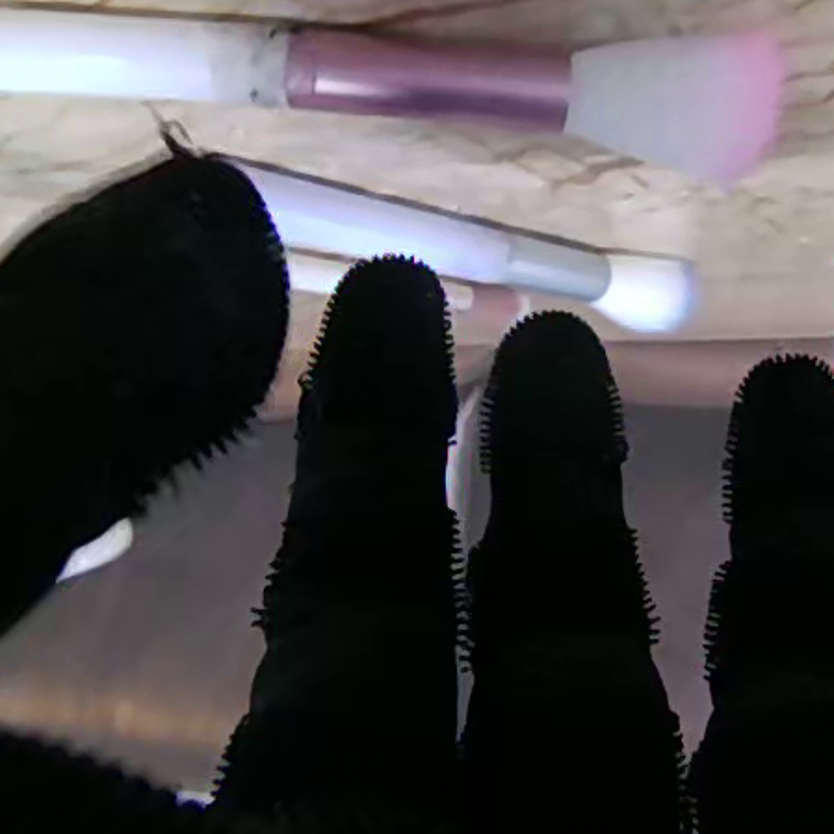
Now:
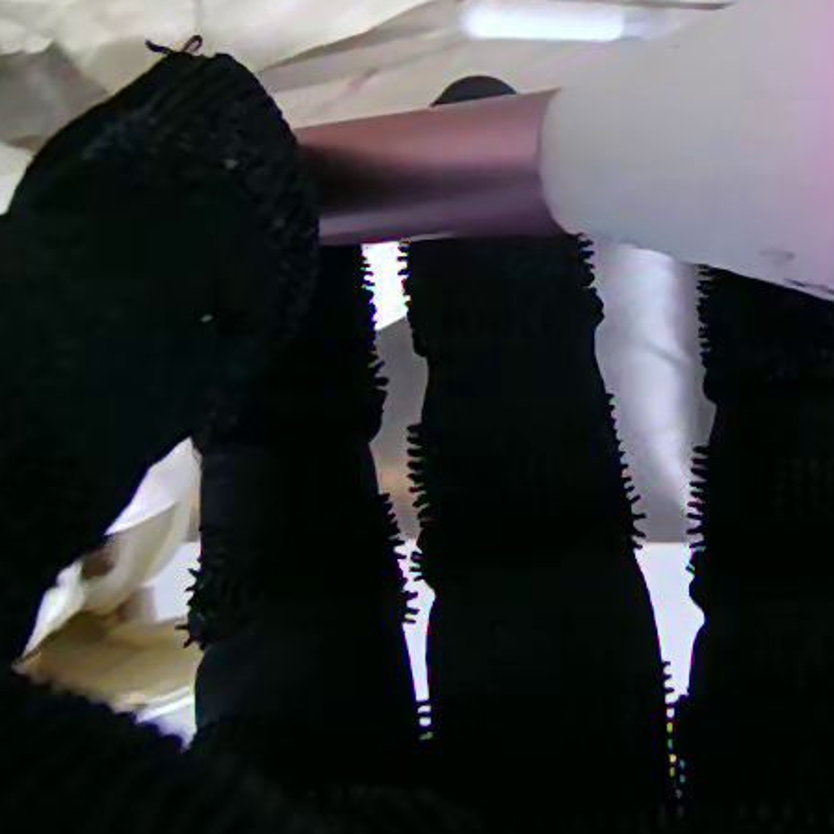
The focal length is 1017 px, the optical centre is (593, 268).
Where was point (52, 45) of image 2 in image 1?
out of view
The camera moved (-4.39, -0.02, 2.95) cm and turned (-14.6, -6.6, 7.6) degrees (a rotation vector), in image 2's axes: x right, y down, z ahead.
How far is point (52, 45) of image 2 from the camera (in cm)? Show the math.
In image 1: out of view, so can't triangulate
Depth ≈ 24.1 cm
